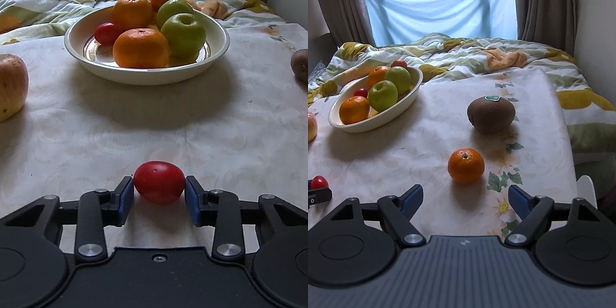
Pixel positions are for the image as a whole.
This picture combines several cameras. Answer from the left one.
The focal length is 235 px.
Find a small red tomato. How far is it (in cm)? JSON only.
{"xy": [159, 182], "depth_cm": 13.9}
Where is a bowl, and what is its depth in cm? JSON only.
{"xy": [147, 73], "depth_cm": 20.2}
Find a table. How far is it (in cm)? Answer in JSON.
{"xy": [191, 129], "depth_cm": 20.4}
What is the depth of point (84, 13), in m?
0.713
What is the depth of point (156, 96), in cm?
23.1
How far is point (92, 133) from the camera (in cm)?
19.8
